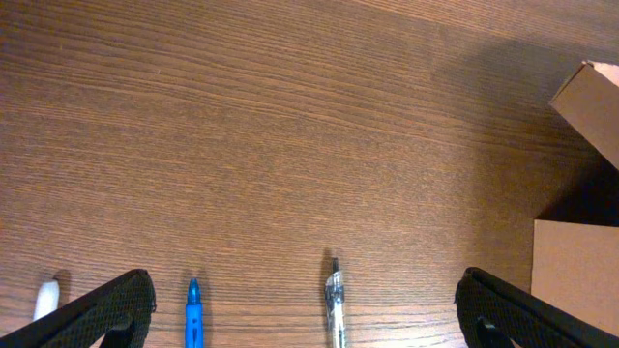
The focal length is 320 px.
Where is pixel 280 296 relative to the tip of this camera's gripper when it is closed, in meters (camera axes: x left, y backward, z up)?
(0.021, -0.140, -0.057)

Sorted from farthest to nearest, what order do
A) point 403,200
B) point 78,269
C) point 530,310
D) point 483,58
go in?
point 483,58 > point 403,200 > point 78,269 > point 530,310

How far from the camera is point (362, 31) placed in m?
0.26

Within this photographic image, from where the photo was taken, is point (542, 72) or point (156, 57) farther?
point (542, 72)

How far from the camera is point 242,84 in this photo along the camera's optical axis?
0.24 meters

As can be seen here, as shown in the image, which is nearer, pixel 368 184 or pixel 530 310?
pixel 530 310

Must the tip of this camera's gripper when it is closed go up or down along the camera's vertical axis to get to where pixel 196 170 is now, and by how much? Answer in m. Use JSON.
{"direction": "up", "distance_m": 0.037}

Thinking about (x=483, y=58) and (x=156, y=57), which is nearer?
(x=156, y=57)

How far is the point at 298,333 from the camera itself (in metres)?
0.24

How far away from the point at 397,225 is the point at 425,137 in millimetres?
78

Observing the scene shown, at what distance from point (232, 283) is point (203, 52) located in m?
0.17

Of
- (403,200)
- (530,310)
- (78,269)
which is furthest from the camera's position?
(403,200)

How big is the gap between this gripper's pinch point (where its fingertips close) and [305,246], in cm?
14.7

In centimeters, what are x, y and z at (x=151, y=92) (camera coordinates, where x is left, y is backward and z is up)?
(11.5, -22.6, 6.0)

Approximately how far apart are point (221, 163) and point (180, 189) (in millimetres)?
35

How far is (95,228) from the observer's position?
0.21 meters

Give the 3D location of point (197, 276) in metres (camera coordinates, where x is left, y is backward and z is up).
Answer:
(0.081, -0.225, -0.073)

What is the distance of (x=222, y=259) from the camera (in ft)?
0.75

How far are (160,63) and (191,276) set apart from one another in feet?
0.51

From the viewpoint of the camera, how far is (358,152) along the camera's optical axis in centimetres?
25.3

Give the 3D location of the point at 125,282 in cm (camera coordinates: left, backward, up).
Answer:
(4.8, -8.2, -2.8)

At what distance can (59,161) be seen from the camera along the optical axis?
21.2 cm

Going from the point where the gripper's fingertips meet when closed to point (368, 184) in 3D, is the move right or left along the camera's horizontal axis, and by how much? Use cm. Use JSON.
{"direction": "right", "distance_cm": 4.7}

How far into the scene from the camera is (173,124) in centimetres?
22.7

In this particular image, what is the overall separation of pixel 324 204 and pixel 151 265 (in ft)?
0.43

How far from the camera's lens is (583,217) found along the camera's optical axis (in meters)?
0.29

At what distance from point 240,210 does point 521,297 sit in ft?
0.62
